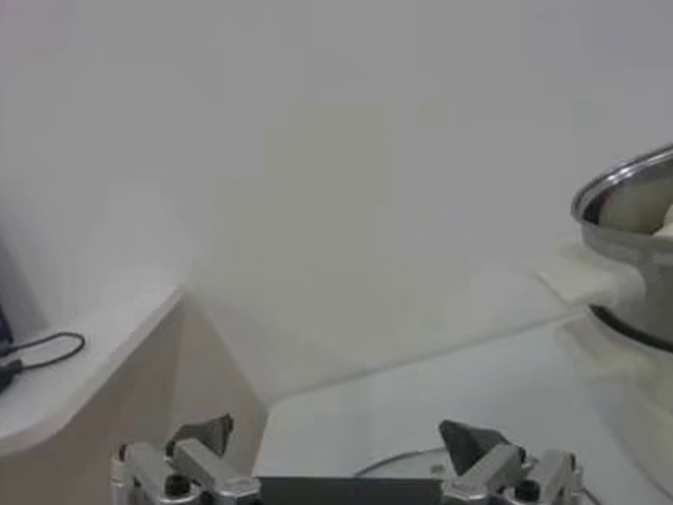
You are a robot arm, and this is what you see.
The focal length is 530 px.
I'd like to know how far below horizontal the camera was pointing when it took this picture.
13°
